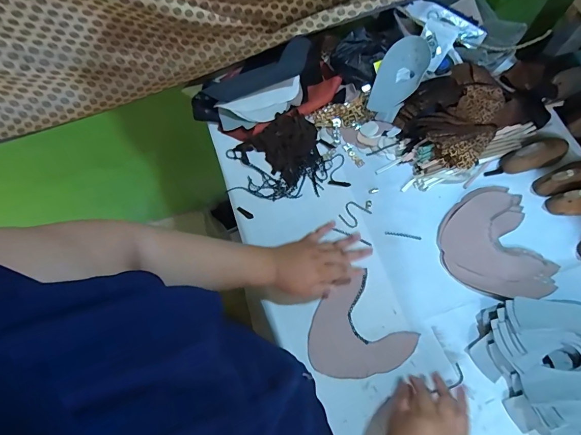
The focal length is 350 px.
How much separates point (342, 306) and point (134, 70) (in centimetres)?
69.0

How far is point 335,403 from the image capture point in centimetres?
56.5

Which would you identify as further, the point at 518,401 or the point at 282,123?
the point at 282,123

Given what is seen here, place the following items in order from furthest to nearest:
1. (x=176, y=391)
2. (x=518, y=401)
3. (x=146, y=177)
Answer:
1. (x=146, y=177)
2. (x=518, y=401)
3. (x=176, y=391)

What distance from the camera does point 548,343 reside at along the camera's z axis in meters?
0.530

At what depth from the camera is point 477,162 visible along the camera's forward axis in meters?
0.671

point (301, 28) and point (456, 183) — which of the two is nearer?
point (456, 183)

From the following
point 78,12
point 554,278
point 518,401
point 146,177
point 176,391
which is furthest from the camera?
point 146,177

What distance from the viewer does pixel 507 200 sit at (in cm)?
65.4

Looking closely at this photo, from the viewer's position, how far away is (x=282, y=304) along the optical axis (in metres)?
0.614

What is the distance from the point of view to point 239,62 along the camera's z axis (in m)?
0.762

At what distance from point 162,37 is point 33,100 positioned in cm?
31.7

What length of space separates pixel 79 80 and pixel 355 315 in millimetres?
755

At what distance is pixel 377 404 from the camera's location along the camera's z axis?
1.835 ft

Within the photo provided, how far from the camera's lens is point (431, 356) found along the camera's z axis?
577 millimetres

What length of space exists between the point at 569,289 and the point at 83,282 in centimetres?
71.3

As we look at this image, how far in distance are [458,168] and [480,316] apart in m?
0.269

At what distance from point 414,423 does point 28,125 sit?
940mm

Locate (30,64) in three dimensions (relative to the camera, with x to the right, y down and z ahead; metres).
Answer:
(-0.517, -0.305, 0.715)

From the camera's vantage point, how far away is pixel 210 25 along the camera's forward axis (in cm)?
73.4

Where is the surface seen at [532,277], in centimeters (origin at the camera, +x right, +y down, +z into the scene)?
(42.1, 10.3, 60.1)

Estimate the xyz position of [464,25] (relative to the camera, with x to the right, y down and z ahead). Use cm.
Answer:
(36.3, -40.0, 72.3)
